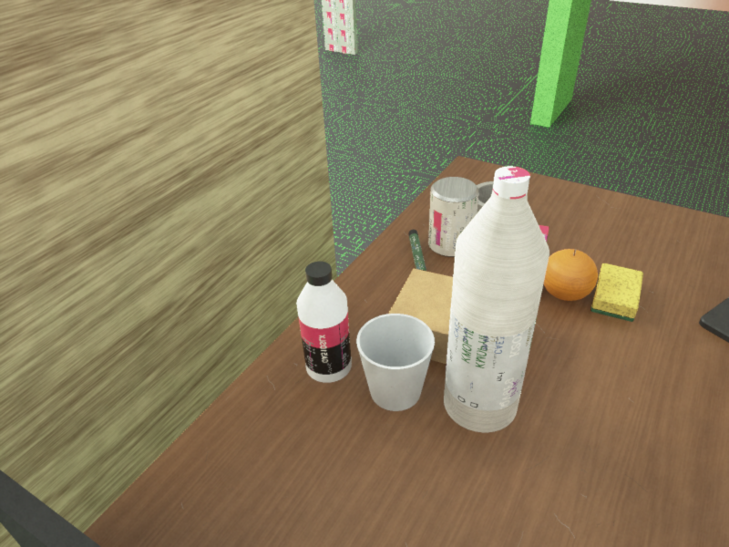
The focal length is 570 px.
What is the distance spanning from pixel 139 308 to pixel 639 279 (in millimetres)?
828

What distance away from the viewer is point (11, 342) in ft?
2.73

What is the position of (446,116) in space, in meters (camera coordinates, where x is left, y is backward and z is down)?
(-0.409, -2.861, -0.788)

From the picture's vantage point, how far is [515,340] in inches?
22.44

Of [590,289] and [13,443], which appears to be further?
[13,443]

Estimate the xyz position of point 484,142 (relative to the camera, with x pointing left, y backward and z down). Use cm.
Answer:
(-54.9, -261.6, -59.9)

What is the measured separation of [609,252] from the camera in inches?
36.19

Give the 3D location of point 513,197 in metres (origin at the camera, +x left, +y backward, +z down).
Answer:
(-0.130, -0.498, -0.066)

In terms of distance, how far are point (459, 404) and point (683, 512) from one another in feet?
0.80

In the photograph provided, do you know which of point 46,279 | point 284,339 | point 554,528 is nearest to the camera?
point 554,528

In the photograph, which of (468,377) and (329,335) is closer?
(468,377)

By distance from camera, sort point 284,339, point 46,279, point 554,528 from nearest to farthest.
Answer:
point 554,528
point 284,339
point 46,279

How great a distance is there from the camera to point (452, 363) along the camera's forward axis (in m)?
0.63

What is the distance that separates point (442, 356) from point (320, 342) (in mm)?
166

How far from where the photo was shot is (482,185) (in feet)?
3.29

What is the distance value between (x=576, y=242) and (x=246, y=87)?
2.193 ft

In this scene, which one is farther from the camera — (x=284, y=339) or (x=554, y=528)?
(x=284, y=339)

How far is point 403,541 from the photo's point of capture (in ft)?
1.85

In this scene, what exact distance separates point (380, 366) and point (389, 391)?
4.8cm

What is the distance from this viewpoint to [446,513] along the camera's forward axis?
585 millimetres

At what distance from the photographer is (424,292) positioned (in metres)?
0.77

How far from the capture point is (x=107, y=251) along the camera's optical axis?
0.93 metres

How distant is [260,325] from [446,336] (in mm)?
755
